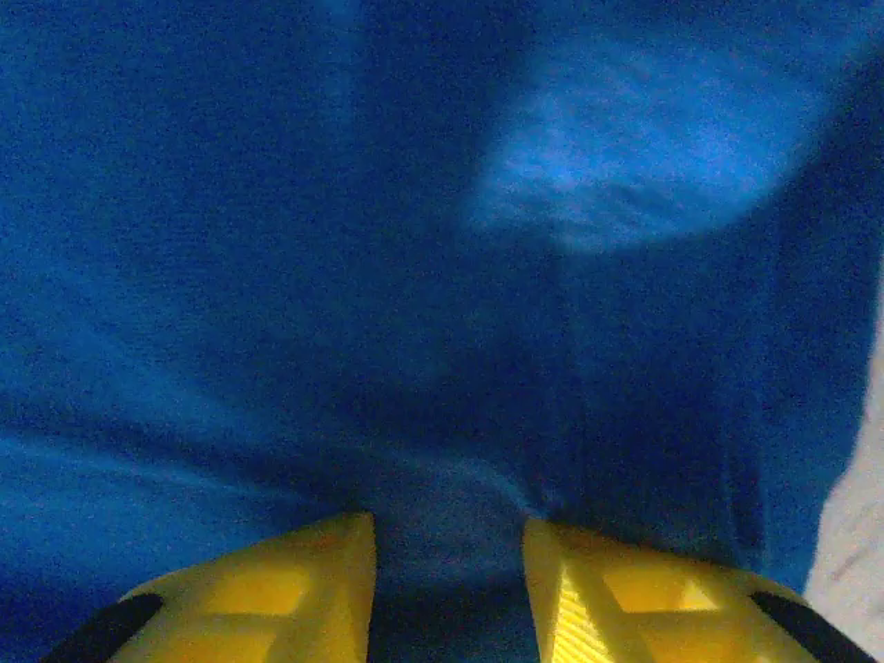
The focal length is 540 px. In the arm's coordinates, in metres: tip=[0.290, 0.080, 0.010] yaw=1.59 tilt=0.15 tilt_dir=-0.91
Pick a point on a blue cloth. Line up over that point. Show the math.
Blue cloth: pixel (459, 270)
Spot straight below the gripper: (452, 536)
Error right in the picture ≈ 0.001 m
Error up in the picture ≈ 0.050 m
Picture right, in the arm's axes = (cos(yaw), sin(yaw)) = (cos(1.59), sin(1.59)) = (-0.019, 1.000)
Picture up, in the arm's axes = (-sin(yaw), cos(yaw)) = (-1.000, -0.019)
Move = error right * picture right + error up * picture up = 0.001 * (-0.019, 1.000) + 0.050 * (-1.000, -0.019) = (-0.050, 0.000) m
Goal = tip + move = (0.290, 0.080) + (-0.050, 0.000) = (0.240, 0.080) m
Distance to move = sqrt((-0.050)^2 + 0.000^2) = 0.050 m
Already lined up (within 0.02 m)? 0.050 >= 0.02, so no
